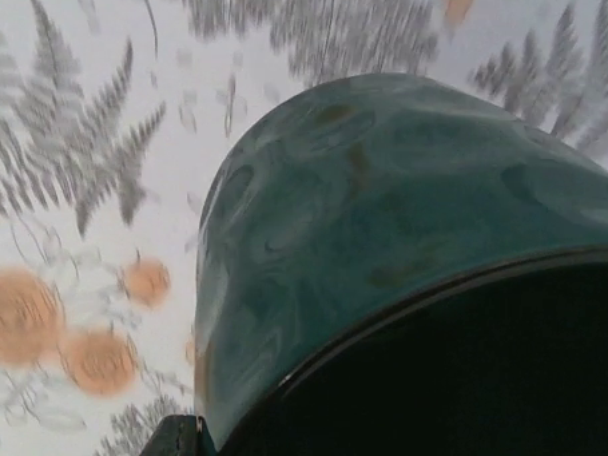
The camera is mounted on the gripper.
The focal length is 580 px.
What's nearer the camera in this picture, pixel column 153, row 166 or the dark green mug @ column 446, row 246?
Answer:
The dark green mug @ column 446, row 246.
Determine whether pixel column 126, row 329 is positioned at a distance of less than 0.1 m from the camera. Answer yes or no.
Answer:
No.
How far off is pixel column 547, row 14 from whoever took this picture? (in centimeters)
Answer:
26.3 cm.
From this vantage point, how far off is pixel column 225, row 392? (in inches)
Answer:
3.2 in.
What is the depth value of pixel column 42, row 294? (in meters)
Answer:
0.221 m.
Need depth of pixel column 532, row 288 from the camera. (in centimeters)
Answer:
14.3 cm.
